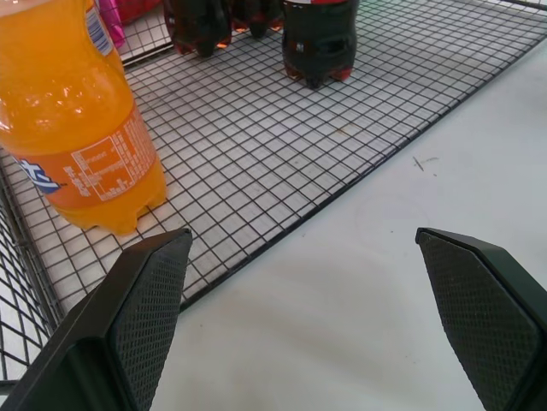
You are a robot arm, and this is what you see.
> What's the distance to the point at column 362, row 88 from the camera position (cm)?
27.9 centimetres
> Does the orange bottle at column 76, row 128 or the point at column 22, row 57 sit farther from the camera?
the orange bottle at column 76, row 128
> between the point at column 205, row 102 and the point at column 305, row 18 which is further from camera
the point at column 205, row 102
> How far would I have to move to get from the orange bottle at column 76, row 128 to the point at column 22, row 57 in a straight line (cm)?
3.2 centimetres
